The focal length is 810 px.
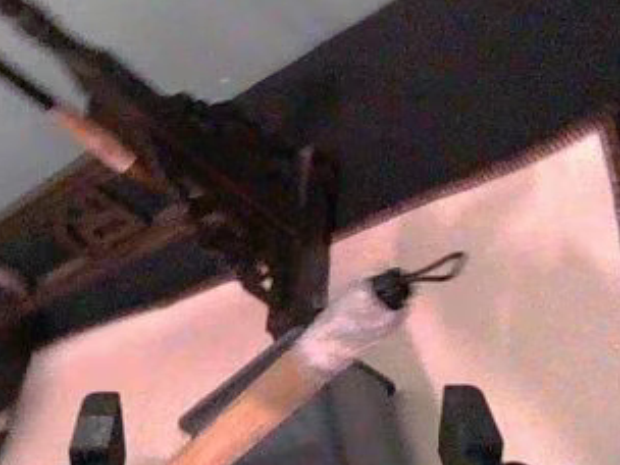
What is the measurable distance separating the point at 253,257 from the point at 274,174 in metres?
0.046

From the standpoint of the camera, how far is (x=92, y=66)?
0.281 metres

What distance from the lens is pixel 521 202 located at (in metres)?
0.295

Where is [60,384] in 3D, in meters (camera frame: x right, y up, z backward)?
(-0.148, -0.090, -0.473)

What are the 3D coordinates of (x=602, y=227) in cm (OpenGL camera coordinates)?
(9.3, 0.2, -26.6)

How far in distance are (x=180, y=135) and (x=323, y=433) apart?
0.127 m

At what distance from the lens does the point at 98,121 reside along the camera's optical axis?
0.971 feet

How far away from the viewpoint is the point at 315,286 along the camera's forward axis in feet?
1.117

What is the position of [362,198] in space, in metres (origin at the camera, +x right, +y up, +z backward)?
(0.023, 0.016, -0.368)

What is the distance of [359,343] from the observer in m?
0.193

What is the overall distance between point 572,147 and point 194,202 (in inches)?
5.48

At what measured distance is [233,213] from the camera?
0.320 m

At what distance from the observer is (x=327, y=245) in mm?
358

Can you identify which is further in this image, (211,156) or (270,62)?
(270,62)

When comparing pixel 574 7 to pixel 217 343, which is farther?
pixel 217 343

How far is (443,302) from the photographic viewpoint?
0.298 metres

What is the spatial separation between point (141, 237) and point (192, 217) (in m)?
0.067

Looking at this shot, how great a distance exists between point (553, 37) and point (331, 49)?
0.510 ft

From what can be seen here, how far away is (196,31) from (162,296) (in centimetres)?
16.2

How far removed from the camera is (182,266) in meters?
0.440

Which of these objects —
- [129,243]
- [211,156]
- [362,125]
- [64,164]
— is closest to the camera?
[211,156]

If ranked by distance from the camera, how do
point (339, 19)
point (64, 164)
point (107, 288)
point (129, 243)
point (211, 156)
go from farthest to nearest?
point (64, 164) → point (107, 288) → point (339, 19) → point (129, 243) → point (211, 156)

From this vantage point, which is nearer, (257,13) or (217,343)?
(217,343)
